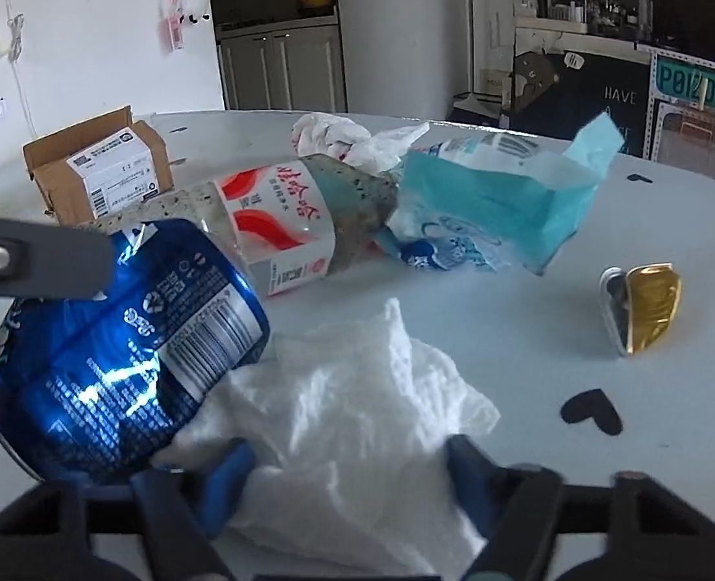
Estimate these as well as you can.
Can you see whether the open cardboard box at (102, 169) or the can at (127, 345) is farther from the camera?
Of the two, the open cardboard box at (102, 169) and the can at (127, 345), the farther is the open cardboard box.

Can you see whether the crumpled white tissue at (361, 376) or the torn teal packet at (497, 195) is farther from the camera?
Of the two, the crumpled white tissue at (361, 376) and the torn teal packet at (497, 195), the farther is the torn teal packet.

Can you see whether the white table at (666, 200) or the gold foil wrapper at (647, 299) is farther from the camera?
Of the two, the white table at (666, 200) and the gold foil wrapper at (647, 299), the farther is the white table.

Can you see whether the spot at (584, 146) or the spot at (230, 400) is farther from the camera?
Of the two, the spot at (584, 146) and the spot at (230, 400), the farther is the spot at (584, 146).

Can you see whether the spot at (590, 291) or the spot at (52, 311) is farther from the camera?
Of the two, the spot at (590, 291) and the spot at (52, 311), the farther is the spot at (590, 291).

Can you see whether the spot at (300, 287) or the spot at (410, 389) is farther from the camera?
Of the two, the spot at (300, 287) and the spot at (410, 389), the farther is the spot at (300, 287).

